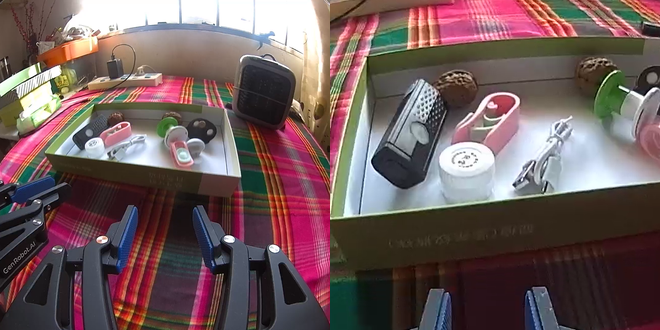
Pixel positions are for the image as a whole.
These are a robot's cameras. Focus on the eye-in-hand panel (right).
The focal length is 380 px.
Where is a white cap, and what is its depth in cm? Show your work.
Location: (466, 169)
Edges: (439, 174), (495, 169)
Size in the image = √((495 − 439)² + (174 − 169)²) = 56 px
Actual size ≈ 2.6 cm
Depth = focal length × actual size ÷ size in the image = 380 × 2.6 ÷ 56 = 17.6 cm
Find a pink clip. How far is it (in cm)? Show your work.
Location: (489, 117)
Edges: (468, 114), (518, 128)
Size in the image = √((518 − 468)² + (128 − 114)²) = 52 px
Actual size ≈ 3.0 cm
Depth = focal length × actual size ÷ size in the image = 380 × 3.0 ÷ 52 = 21.9 cm
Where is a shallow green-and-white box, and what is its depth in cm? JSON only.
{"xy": [548, 225], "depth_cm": 15.2}
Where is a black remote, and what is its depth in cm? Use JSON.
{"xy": [409, 132], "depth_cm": 18.5}
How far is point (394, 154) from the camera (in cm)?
17.6
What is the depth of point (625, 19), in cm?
36.9
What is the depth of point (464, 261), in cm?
16.5
